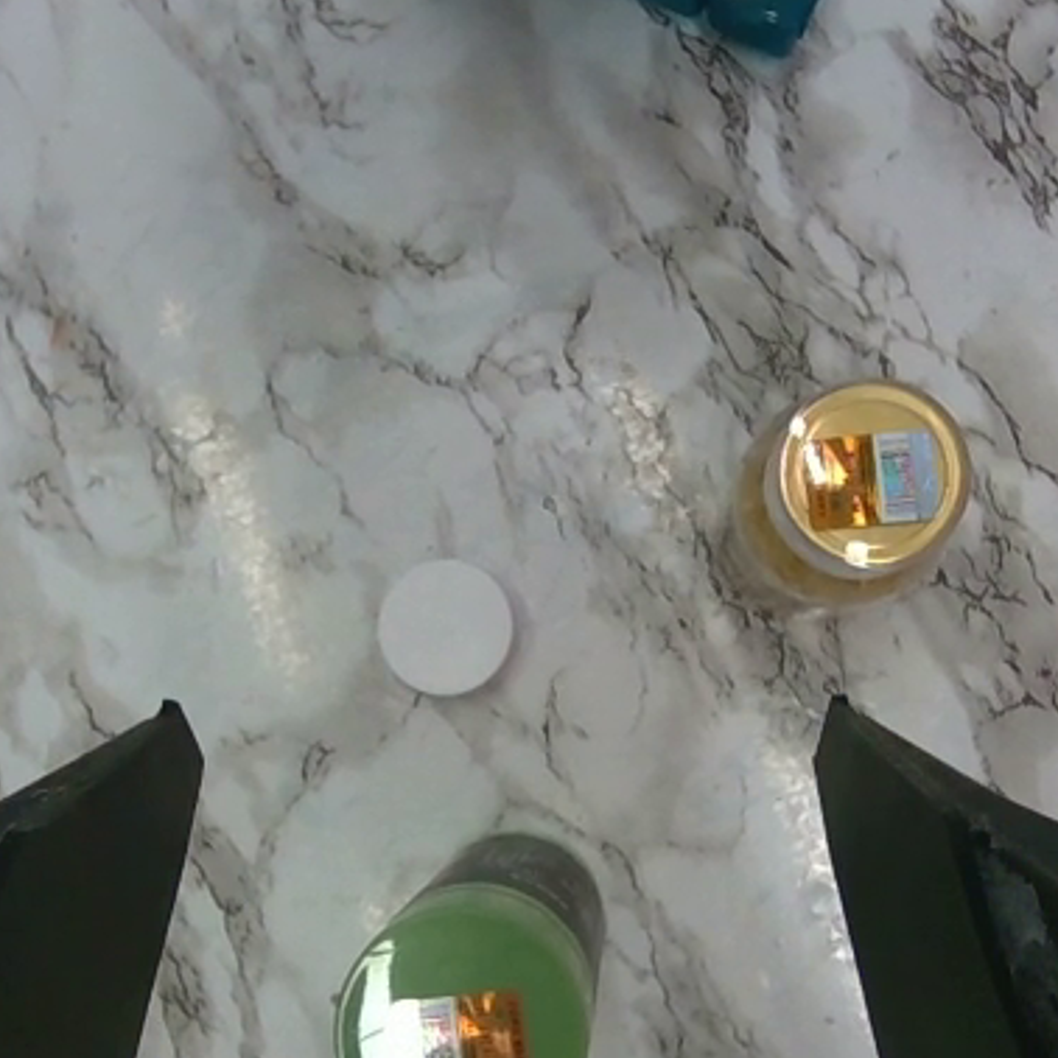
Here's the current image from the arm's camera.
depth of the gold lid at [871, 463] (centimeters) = 21.9
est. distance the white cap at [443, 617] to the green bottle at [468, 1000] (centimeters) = 12.5
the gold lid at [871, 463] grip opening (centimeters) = 3.7
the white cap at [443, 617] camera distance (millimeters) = 310
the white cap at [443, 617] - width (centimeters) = 3.7
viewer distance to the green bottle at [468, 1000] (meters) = 0.209
